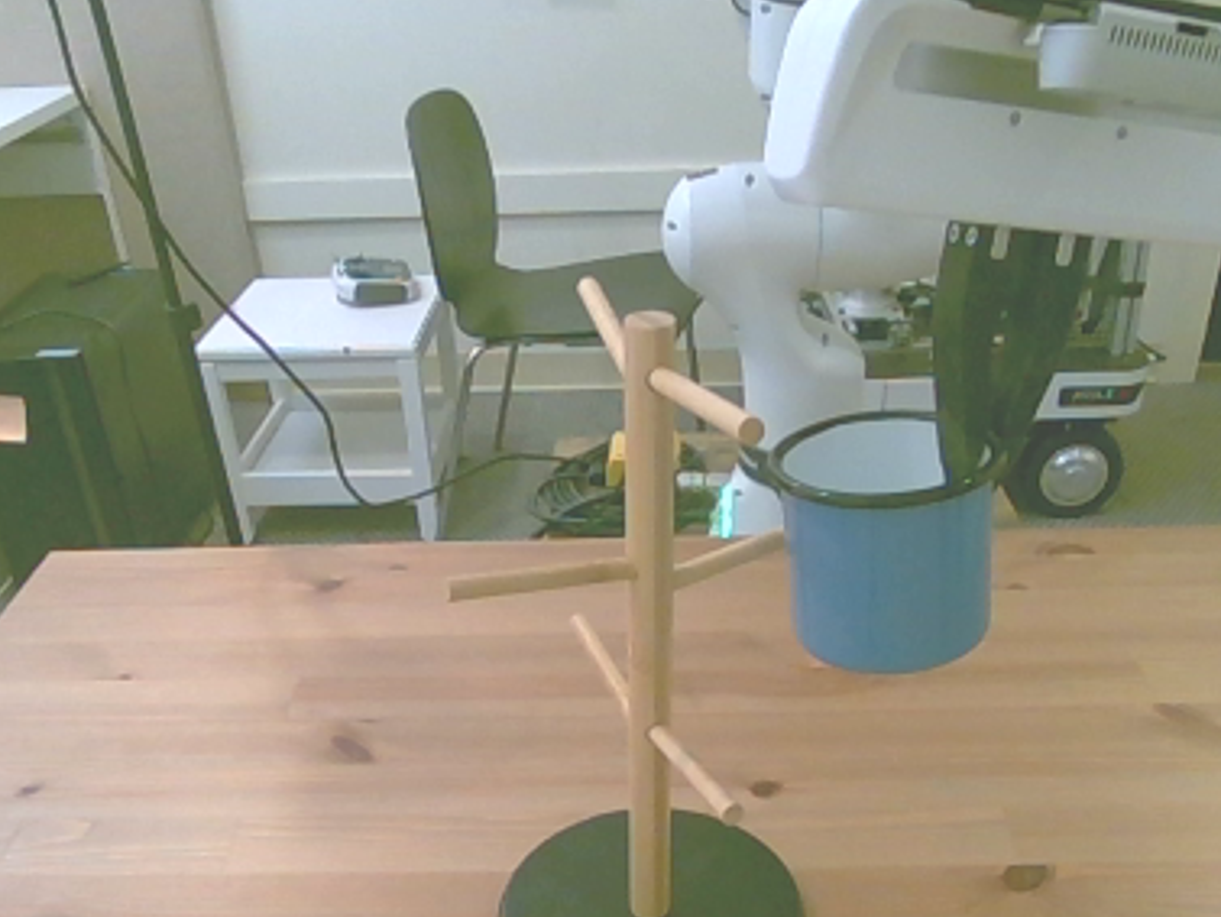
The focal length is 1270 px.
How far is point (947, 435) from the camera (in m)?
0.502
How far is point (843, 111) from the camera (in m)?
0.419
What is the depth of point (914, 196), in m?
0.440
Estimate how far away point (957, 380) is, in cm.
48.8
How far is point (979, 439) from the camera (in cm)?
49.1
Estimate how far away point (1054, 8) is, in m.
0.425
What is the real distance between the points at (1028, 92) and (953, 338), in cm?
8.8
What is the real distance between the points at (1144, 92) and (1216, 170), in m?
0.043
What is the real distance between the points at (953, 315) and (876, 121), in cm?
8.6
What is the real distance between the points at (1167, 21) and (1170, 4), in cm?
1.1
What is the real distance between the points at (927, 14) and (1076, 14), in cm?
5.8
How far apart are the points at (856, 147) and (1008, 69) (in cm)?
6.2
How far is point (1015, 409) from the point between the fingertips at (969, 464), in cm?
2.8
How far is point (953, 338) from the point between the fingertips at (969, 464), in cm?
5.2
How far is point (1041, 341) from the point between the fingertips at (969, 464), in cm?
5.4
